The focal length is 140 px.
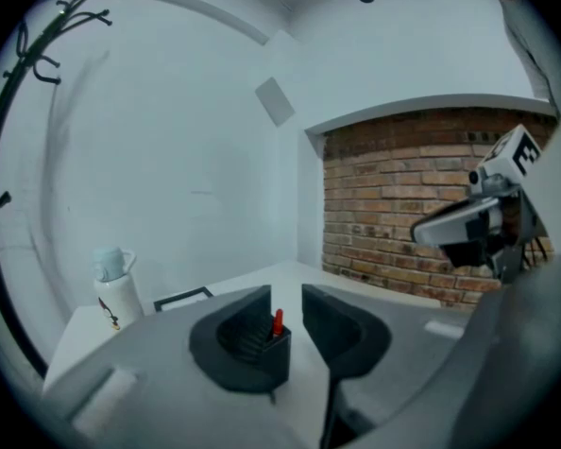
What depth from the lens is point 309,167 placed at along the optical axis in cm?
66.1

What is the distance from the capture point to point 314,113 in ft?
1.800

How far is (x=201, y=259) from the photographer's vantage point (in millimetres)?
488

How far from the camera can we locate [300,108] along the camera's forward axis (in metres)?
0.585

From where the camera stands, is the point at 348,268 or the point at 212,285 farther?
the point at 348,268

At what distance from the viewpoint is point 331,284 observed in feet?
1.403

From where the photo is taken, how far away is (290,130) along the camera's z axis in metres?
0.613

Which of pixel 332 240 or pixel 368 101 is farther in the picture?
pixel 332 240

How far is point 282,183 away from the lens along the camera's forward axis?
67.0 centimetres

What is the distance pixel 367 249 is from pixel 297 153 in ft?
1.781

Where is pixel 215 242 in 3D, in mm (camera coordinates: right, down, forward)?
(-249, 71, 523)

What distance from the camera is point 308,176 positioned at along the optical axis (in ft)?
2.166

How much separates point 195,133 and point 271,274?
59.0 centimetres

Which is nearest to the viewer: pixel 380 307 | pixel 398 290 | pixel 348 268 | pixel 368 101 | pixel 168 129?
pixel 380 307

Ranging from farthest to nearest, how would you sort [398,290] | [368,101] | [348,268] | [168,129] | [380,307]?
[348,268]
[398,290]
[368,101]
[168,129]
[380,307]

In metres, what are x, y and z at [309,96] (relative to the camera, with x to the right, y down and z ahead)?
(0.143, -0.630, 0.546)

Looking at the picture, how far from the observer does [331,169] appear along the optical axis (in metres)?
0.689

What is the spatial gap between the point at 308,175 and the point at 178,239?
61.2 centimetres

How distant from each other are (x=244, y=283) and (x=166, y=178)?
16.78 inches

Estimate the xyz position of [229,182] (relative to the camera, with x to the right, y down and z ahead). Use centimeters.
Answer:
(-20.4, -16.6, 54.0)

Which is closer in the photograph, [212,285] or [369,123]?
[212,285]

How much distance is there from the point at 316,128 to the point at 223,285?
2.517ft

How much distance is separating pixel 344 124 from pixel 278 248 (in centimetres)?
67.8
